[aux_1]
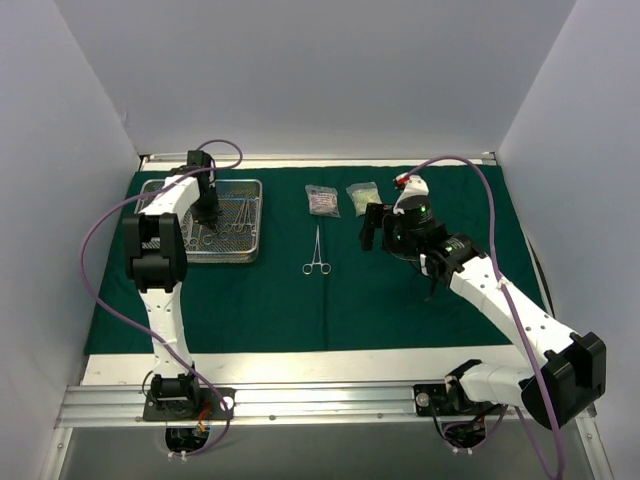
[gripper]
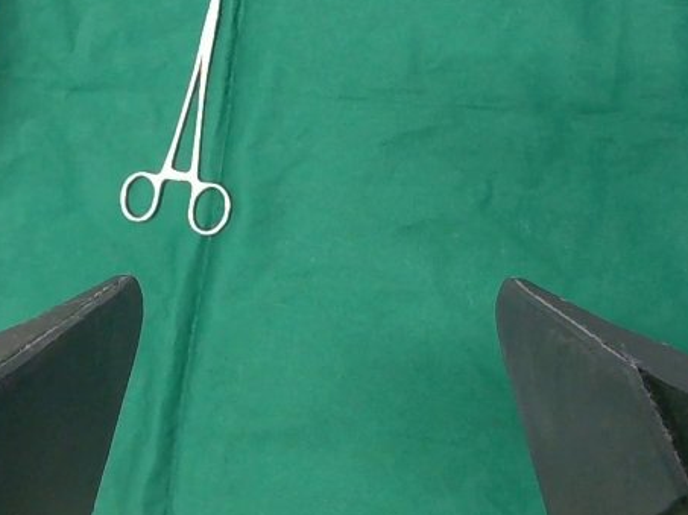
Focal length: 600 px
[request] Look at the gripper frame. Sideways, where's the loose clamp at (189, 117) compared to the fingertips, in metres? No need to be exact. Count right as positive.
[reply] -0.08
